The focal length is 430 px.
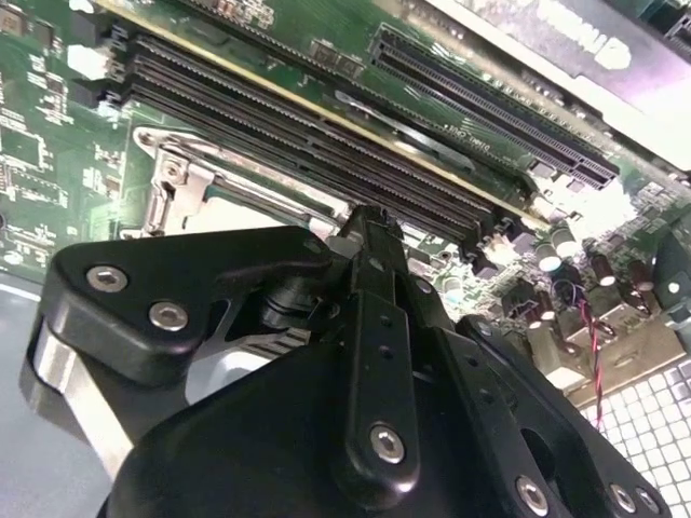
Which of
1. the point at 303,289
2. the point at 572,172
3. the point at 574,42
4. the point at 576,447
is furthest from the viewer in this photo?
the point at 572,172

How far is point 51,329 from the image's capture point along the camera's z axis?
0.068m

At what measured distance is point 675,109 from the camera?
6.4cm

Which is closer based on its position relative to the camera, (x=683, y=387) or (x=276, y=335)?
(x=276, y=335)

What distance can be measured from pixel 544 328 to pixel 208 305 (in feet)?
0.577

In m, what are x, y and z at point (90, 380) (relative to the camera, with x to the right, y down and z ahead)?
(-0.039, 0.019, 0.065)

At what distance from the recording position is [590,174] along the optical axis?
140 millimetres

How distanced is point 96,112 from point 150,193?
3.4 cm

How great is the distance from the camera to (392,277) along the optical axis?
0.118 meters

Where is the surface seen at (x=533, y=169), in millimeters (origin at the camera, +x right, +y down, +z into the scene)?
(67, -31, 150)

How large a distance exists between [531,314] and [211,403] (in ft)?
0.542

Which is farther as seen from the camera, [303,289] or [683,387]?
[683,387]

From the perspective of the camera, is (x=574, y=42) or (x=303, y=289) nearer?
(x=574, y=42)

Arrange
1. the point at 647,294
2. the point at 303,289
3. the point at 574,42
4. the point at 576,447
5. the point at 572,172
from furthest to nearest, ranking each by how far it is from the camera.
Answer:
the point at 647,294
the point at 572,172
the point at 303,289
the point at 576,447
the point at 574,42

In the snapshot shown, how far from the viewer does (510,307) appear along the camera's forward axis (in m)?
0.190

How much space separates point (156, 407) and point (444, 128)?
119mm

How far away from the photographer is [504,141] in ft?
0.473

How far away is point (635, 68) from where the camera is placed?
0.061m

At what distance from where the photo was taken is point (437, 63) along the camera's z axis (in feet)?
0.400

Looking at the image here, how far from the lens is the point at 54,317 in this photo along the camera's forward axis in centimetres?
6.7

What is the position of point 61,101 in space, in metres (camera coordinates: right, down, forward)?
(-0.099, -0.054, 0.148)

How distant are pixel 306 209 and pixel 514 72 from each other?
0.114m

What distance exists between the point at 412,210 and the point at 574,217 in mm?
62
